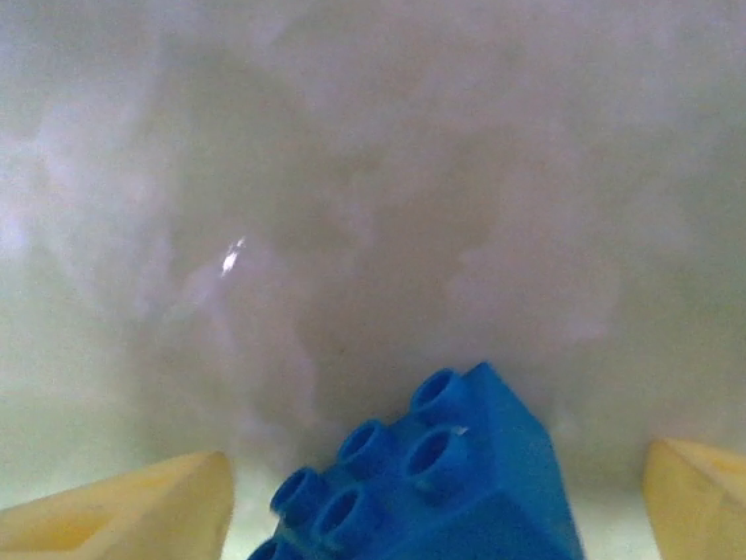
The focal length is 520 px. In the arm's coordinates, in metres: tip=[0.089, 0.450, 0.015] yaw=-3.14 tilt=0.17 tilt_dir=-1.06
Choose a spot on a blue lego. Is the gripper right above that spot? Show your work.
Blue lego: at (437, 493)
Going straight down, the gripper lands at: (437, 461)
Error right in the image ≈ 0.002 m
Error up in the image ≈ 0.015 m (as if seen from straight overhead; perspective puts the point's pixel below the landing spot)
Image right, in the arm's axes = (cos(yaw), sin(yaw)) = (cos(-3.14), sin(-3.14)) = (-1.000, -0.002)
Image up, in the arm's axes = (-sin(yaw), cos(yaw)) = (0.002, -1.000)
Move = error right × image right + error up × image up = 0.002 × (-1.000, -0.002) + 0.015 × (0.002, -1.000) = (-0.002, -0.015) m
Goal = tip + move = (0.089, 0.450) + (-0.002, -0.015) = (0.087, 0.435) m
Distance to move = √((-0.002)² + (-0.015)²) = 0.015 m
Lined up (within 0.02 m)? 0.015 < 0.02, so yes
